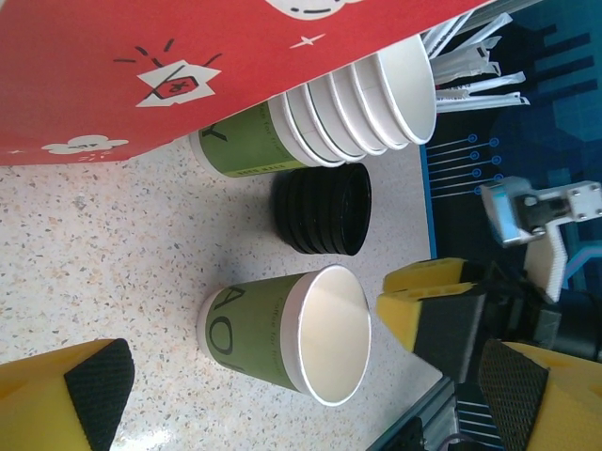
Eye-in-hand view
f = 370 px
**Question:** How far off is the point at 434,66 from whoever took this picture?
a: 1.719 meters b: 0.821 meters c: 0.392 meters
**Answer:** c

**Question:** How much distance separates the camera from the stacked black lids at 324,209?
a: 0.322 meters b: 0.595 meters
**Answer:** a

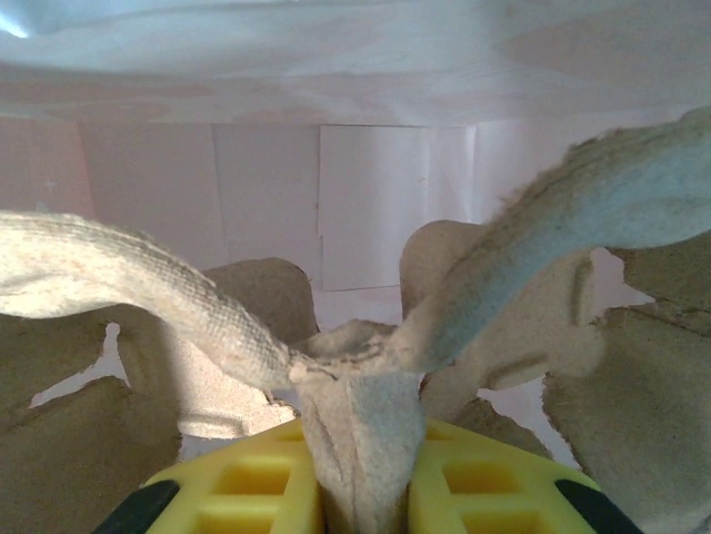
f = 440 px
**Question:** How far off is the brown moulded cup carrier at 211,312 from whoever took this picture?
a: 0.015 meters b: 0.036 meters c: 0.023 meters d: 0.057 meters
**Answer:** d

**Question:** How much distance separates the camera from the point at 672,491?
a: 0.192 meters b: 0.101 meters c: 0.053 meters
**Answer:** b

